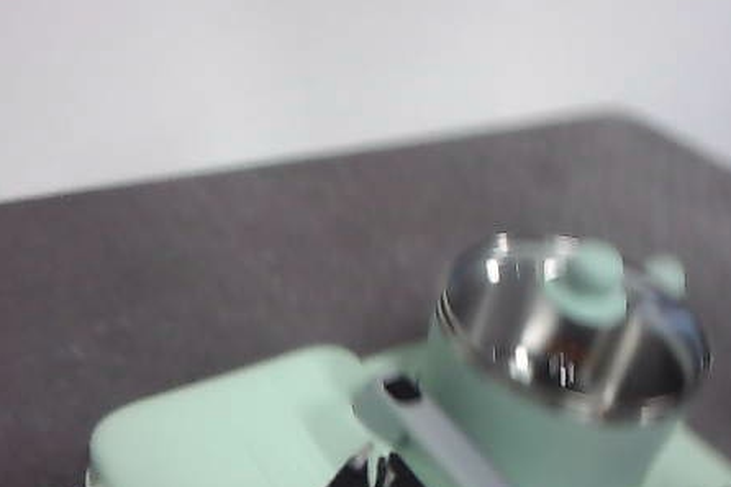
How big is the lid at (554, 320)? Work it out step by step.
Real size ~ 15.6 cm
Opposite edges: (443, 294), (708, 357)
Apparent size = sqrt((708 - 443)**2 + (357 - 294)**2) = 272 px
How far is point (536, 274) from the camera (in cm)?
48.3
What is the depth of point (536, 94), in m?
1.05
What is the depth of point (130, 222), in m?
0.70
